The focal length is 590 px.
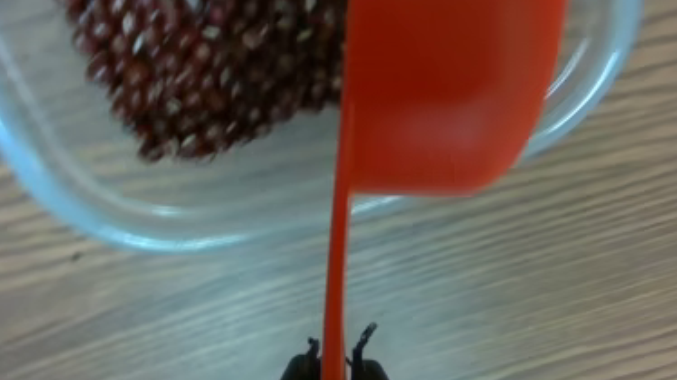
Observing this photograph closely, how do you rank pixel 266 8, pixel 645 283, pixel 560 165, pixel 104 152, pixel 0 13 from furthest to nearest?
pixel 645 283 > pixel 560 165 > pixel 104 152 > pixel 0 13 > pixel 266 8

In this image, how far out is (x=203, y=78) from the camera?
0.175m

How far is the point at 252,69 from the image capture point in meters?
0.178

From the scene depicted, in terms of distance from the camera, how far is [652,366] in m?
0.295

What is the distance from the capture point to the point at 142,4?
16.7cm

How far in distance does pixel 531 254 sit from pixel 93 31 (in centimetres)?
19.4

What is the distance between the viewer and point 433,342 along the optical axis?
0.275 m

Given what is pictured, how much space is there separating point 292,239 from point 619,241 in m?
0.145

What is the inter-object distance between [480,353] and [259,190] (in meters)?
0.135

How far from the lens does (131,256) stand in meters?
0.239

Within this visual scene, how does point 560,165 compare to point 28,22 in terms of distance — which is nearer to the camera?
point 28,22

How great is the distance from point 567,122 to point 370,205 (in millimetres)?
85

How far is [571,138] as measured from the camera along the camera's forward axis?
234 mm

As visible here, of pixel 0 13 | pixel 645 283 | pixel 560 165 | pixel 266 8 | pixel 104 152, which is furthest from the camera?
pixel 645 283

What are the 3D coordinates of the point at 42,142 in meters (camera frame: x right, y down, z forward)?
(-0.108, -0.018, 0.215)

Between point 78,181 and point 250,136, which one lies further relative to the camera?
point 78,181

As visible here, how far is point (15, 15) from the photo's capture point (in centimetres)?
19.5

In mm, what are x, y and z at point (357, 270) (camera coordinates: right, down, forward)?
(8, 34, 253)

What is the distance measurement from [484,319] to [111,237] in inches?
6.55

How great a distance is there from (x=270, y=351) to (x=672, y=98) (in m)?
0.201

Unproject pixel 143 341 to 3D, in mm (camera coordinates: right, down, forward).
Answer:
(-84, 66, 259)

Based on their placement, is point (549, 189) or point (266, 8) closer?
point (266, 8)

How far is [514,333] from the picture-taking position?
27.7 cm
